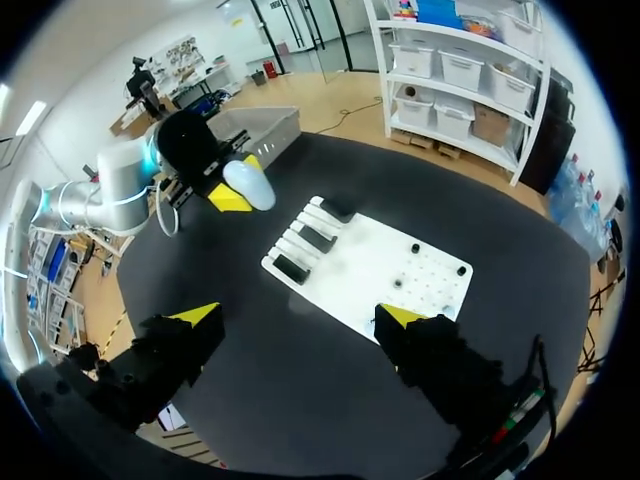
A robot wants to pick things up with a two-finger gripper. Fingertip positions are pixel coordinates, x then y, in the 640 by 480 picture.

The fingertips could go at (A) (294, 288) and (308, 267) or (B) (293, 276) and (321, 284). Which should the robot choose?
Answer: A

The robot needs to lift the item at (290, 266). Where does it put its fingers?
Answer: [[285, 284], [302, 261]]

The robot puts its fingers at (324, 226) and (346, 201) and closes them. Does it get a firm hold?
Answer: Yes

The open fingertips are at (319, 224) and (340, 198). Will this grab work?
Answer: Yes

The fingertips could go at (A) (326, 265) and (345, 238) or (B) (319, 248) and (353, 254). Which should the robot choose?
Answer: A

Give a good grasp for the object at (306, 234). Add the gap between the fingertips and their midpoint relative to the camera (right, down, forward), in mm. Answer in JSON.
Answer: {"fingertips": [[311, 253], [327, 233]], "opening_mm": 42, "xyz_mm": [18, 15, 322]}

